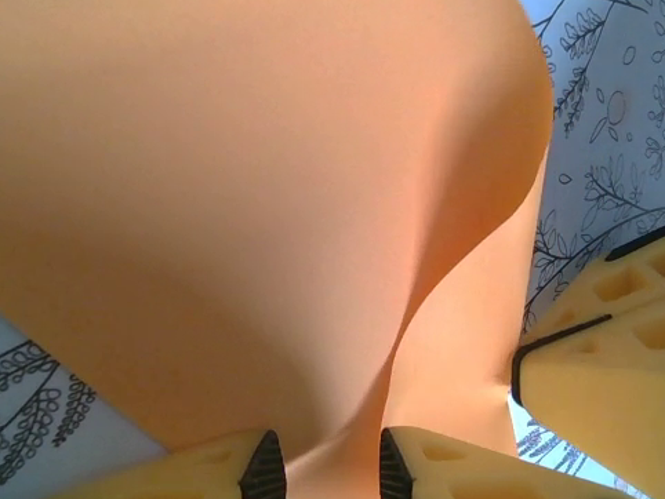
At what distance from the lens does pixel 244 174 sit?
80mm

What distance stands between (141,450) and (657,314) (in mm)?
98

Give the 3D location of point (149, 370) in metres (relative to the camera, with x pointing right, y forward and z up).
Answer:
(-0.026, 0.077, -0.017)

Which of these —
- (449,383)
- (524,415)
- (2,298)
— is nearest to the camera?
(2,298)

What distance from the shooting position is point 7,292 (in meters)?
0.064

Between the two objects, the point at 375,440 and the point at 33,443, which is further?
the point at 375,440

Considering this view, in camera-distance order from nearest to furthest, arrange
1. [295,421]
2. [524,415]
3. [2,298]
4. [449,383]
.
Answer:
1. [2,298]
2. [295,421]
3. [449,383]
4. [524,415]

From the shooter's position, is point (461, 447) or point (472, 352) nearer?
point (461, 447)

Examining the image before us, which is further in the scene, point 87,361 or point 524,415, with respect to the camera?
point 524,415

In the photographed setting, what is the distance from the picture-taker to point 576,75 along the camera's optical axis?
12.9 centimetres

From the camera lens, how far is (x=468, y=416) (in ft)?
0.399

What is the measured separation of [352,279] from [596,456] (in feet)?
0.207

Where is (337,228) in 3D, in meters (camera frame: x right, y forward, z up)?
(0.001, 0.092, 0.004)

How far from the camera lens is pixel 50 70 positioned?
0.063 m

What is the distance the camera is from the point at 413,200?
0.102 meters

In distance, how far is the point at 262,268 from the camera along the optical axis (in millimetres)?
85

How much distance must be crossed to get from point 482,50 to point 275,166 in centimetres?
5.1

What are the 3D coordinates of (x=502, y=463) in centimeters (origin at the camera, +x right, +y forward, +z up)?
(2.3, 7.4, -3.0)

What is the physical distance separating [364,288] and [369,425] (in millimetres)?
28

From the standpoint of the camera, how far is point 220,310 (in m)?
0.082

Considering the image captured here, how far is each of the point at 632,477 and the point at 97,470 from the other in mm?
96

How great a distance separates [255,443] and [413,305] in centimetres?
4.1

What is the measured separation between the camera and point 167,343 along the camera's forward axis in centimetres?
7.8
